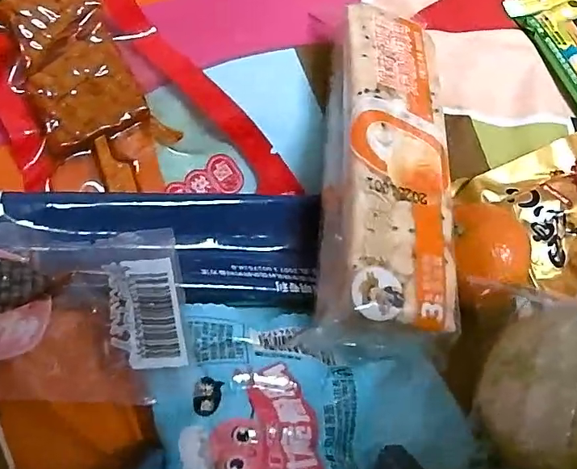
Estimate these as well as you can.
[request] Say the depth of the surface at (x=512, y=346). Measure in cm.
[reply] The surface at (x=512, y=346) appears at a camera distance of 14.6 centimeters.
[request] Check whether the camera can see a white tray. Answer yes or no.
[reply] No
